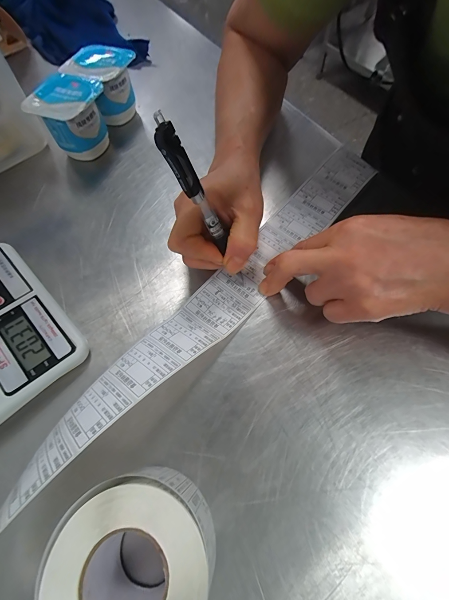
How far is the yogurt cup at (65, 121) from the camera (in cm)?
32.4
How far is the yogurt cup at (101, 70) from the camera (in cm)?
34.7
